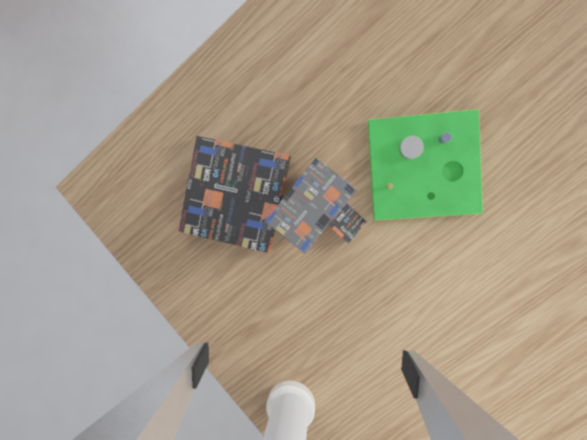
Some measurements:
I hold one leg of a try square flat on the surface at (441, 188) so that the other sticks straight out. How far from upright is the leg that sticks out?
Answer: Approximately 0°.
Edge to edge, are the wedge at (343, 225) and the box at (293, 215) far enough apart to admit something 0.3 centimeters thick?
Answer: Yep.
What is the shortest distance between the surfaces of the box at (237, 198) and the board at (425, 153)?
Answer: Approximately 13.9 centimeters.
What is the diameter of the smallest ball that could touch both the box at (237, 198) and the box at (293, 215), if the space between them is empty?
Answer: Approximately 1.1 centimeters.
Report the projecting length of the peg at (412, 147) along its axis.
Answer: Approximately 1.9 centimeters.
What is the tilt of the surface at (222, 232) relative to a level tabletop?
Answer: Approximately 0°.
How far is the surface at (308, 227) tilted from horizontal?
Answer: Approximately 0°.
